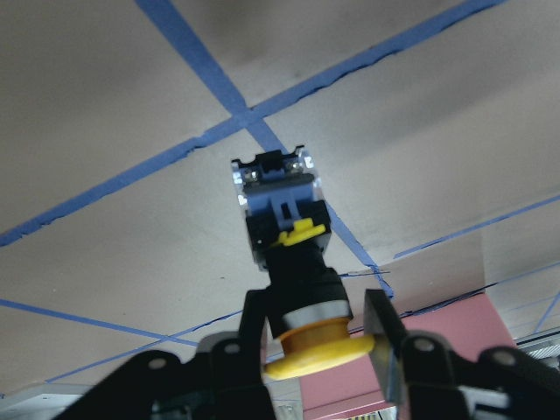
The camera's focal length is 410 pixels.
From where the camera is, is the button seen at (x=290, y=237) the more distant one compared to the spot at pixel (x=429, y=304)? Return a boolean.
False
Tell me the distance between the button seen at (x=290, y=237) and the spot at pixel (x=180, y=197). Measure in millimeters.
116 mm
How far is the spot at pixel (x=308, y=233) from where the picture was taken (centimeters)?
13.9 cm
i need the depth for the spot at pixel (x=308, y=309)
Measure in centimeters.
13.1 cm
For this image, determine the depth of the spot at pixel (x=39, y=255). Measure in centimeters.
25.6 cm
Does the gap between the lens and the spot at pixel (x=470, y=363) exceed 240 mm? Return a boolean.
False
